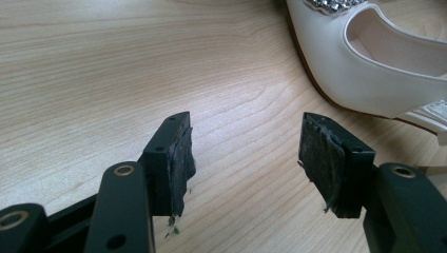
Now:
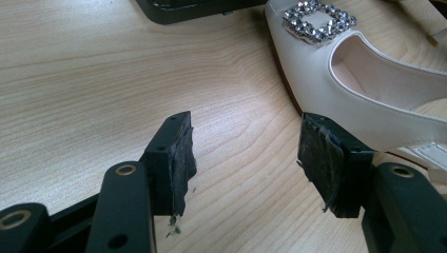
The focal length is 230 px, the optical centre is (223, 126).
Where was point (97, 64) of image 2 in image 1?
[127, 26]
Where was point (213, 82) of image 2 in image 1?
[232, 50]
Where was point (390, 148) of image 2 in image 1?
[400, 113]
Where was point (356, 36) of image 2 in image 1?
[372, 9]
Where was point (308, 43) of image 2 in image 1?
[324, 14]
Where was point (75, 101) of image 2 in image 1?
[108, 56]
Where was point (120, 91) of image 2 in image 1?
[148, 51]
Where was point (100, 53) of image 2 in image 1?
[130, 17]
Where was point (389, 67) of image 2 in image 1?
[405, 41]
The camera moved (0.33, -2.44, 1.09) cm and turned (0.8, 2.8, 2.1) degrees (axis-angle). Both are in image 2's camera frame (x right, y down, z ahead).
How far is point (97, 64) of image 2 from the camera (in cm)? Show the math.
Match in image 1: (127, 26)
Lens distortion: small
Corrected for the turn = (127, 26) rotated by (-0.8, -2.8, -2.1) degrees = (110, 31)
Parallax in y = 31 - 64 = -33 px
Pixels from centre = 31 - 126 = -95 px
Depth = (focal length · move down - pixels from centre · move ahead) / parallax = (230 · (-2.44) - (-95) · 1.09) / (-33) = (-561.2 - (-103.55)) / (-33) = -457.65 / (-33) = 13.9 cm
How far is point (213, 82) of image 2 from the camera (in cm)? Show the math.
Match in image 1: (232, 50)
Lens distortion: small
Corrected for the turn = (232, 50) rotated by (-0.8, -2.8, -2.1) degrees = (218, 54)
Parallax in y = 54 - 82 = -28 px
Pixels from centre = 54 - 126 = -72 px
Depth = (focal length · move down - pixels from centre · move ahead) / parallax = (230 · (-2.44) - (-72) · 1.09) / (-28) = (-561.2 - (-78.48)) / (-28) = -482.72 / (-28) = 17.2 cm
